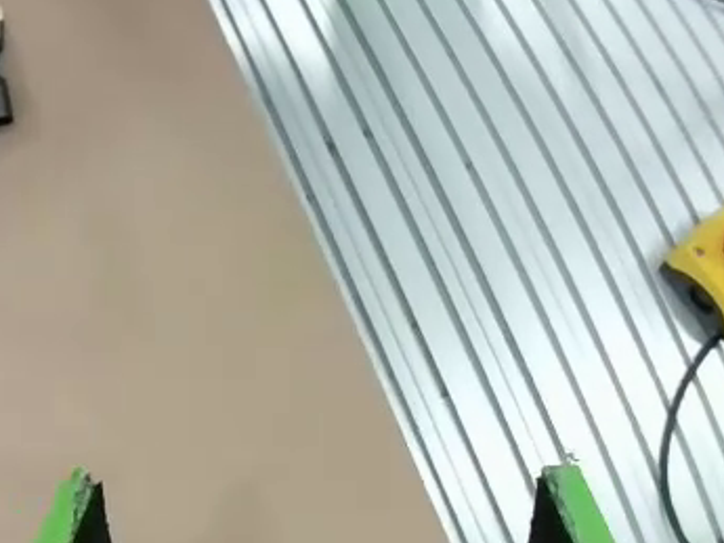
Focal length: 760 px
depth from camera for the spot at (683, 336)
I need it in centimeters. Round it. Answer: The depth is 54 centimeters.
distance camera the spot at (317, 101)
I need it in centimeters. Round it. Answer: Estimated at 58 centimeters.
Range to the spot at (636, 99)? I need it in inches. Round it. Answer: Around 23 inches.
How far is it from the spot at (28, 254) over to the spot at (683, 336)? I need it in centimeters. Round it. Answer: I'd say 46 centimeters.
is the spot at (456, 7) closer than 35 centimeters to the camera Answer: Nope.
